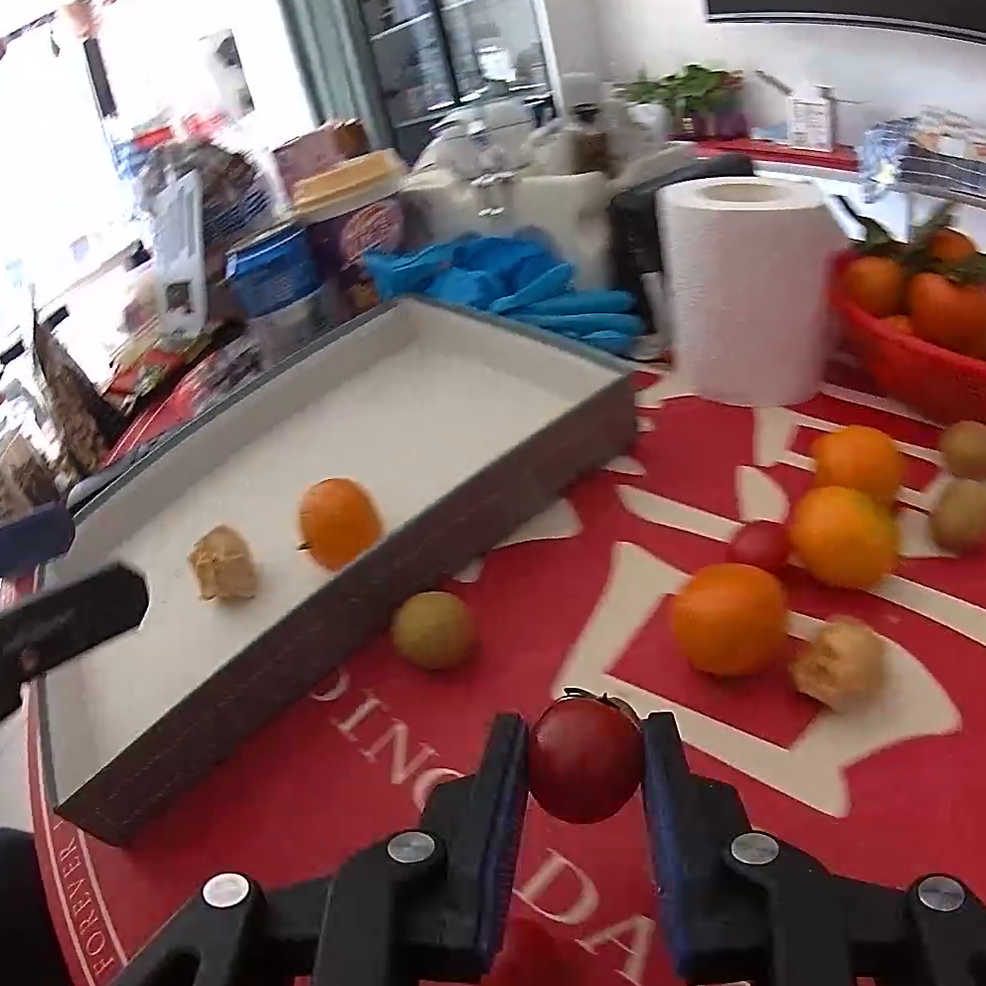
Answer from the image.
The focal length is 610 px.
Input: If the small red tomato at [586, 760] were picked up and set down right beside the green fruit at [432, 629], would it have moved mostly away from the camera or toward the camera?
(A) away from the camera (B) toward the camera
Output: A
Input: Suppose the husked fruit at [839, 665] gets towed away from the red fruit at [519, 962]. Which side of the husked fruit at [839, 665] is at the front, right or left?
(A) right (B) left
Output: A
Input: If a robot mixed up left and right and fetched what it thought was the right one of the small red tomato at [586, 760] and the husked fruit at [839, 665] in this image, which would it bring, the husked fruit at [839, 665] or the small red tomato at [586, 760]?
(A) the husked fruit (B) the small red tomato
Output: B
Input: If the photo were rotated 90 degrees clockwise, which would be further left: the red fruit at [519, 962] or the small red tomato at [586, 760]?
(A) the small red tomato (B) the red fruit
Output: B
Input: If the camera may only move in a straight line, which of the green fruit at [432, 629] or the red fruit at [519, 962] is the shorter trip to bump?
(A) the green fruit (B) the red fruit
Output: B
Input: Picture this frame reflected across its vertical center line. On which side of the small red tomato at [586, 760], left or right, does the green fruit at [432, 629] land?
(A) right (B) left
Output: A
